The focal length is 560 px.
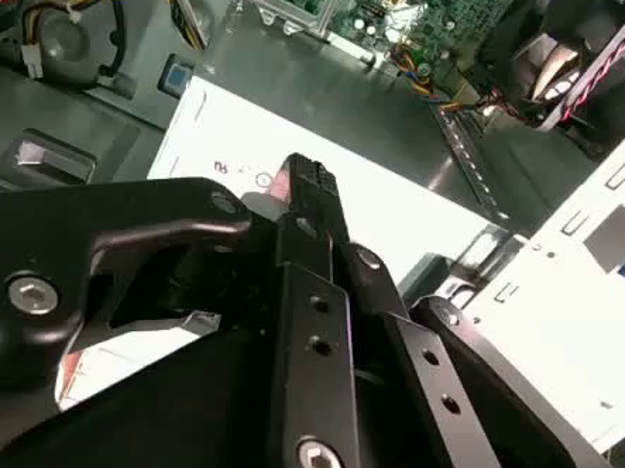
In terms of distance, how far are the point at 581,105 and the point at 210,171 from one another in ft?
0.45

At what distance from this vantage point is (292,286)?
0.310 ft

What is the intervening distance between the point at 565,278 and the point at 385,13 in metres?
0.26

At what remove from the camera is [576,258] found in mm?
436

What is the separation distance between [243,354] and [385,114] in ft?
0.67

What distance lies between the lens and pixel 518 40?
26.2cm

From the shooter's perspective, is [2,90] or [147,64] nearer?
[2,90]

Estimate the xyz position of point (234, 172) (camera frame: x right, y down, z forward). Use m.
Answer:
(-0.030, -0.024, 0.213)

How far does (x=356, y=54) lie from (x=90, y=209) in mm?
264

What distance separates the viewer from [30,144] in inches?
8.21

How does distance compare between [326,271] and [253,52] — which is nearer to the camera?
[326,271]

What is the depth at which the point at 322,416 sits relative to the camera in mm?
70

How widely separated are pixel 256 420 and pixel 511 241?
0.576 feet

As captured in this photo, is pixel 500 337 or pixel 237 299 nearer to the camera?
pixel 237 299

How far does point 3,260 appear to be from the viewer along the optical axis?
71mm

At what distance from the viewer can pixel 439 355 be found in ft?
0.32

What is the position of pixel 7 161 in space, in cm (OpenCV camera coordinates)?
(-12.0, -2.9, 21.1)

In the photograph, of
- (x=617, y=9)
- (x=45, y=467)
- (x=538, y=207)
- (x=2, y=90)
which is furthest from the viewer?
(x=2, y=90)

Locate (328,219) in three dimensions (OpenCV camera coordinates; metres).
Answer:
(0.004, -0.004, 0.139)

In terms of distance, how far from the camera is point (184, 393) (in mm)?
74

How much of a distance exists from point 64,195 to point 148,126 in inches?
11.06

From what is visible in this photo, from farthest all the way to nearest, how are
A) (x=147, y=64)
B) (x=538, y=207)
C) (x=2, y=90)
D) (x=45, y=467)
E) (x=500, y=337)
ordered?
(x=500, y=337) → (x=147, y=64) → (x=2, y=90) → (x=538, y=207) → (x=45, y=467)

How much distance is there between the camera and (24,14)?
30.4 centimetres
